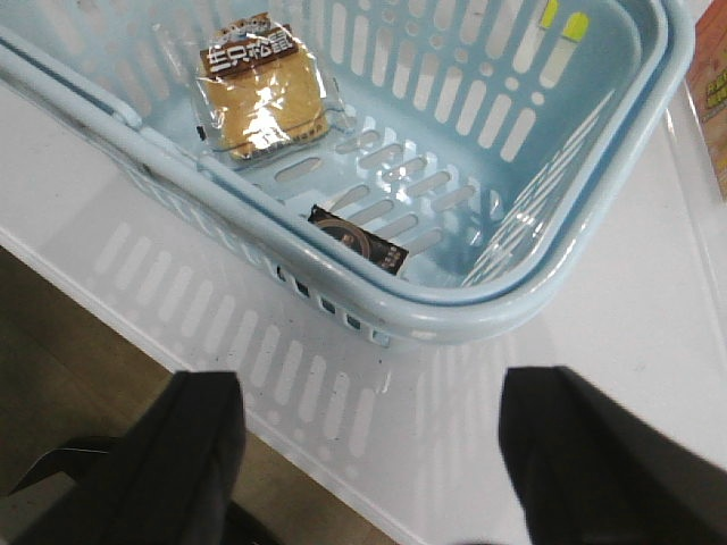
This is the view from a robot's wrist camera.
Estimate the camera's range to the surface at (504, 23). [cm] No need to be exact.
Approximately 33 centimeters.
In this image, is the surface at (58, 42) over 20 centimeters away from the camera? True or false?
True.
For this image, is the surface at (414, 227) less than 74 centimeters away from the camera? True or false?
True.
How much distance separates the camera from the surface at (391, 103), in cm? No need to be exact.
Approximately 44 centimeters.
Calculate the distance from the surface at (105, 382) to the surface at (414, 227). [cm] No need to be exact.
Approximately 96 centimeters.
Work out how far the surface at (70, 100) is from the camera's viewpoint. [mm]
Approximately 224 millimeters.
